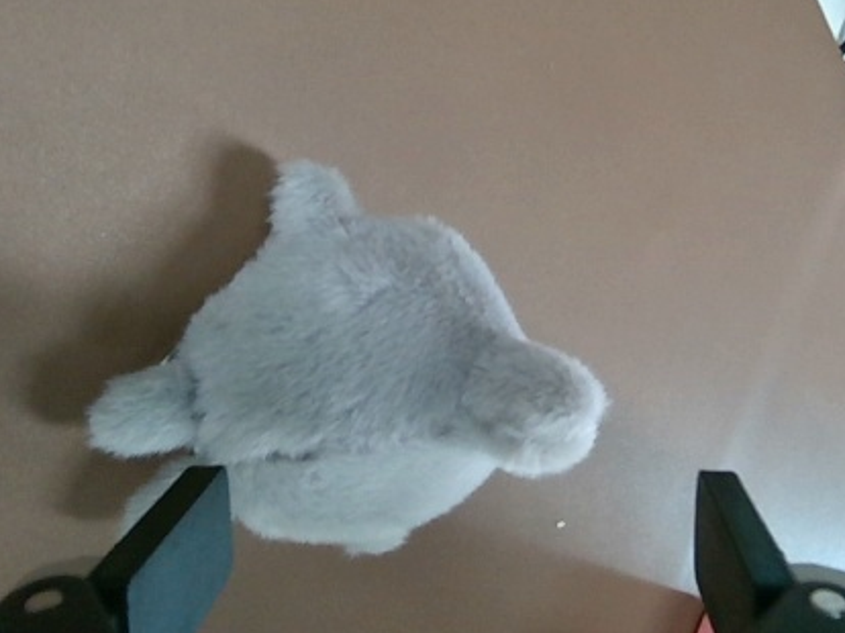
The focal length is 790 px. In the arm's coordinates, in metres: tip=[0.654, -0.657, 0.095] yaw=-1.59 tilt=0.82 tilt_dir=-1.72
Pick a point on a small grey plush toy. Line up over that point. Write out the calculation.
Small grey plush toy: pixel (364, 376)
Going straight down, the gripper lands at: (350, 456)
Offset right in the image ≈ 0.007 m
Offset up in the image ≈ 0.018 m
Image right, in the arm's axes = (cos(yaw), sin(yaw)) = (cos(-1.59), sin(-1.59)) = (-0.019, -1.000)
Image up, in the arm's axes = (-sin(yaw), cos(yaw)) = (1.000, -0.019)
Move = offset right × image right + offset up × image up = 0.007 × (-0.019, -1.000) + 0.018 × (1.000, -0.019) = (0.018, -0.007) m
Goal = tip + move = (0.654, -0.657) + (0.018, -0.007) = (0.672, -0.664) m
Distance to move = √(0.018² + (-0.007)²) = 0.019 m
Already lined up (within 0.02 m)? 0.019 < 0.02, so yes
